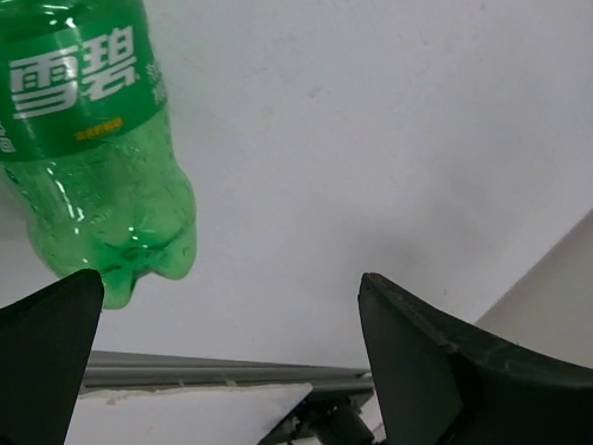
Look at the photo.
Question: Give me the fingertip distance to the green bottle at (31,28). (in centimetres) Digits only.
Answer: 8.8

